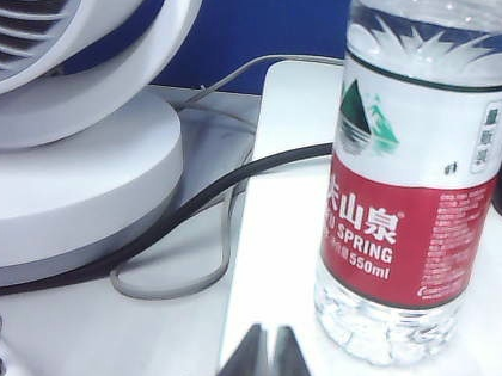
fingertips → the white desk fan ... 0.268 m.
